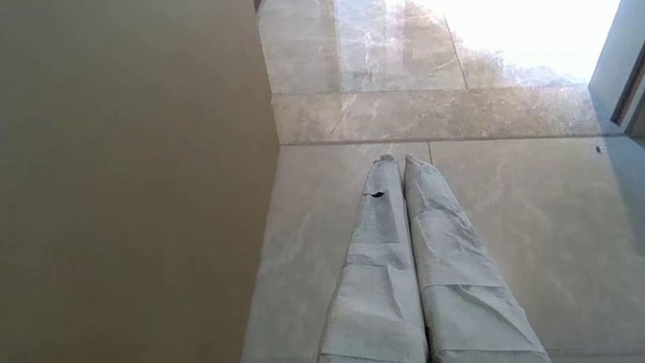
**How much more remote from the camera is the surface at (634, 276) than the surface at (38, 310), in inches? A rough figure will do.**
20

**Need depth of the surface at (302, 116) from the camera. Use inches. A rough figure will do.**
53

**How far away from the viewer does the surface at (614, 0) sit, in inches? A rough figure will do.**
69

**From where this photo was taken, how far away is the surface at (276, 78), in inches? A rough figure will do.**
60

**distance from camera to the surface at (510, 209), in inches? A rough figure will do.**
40

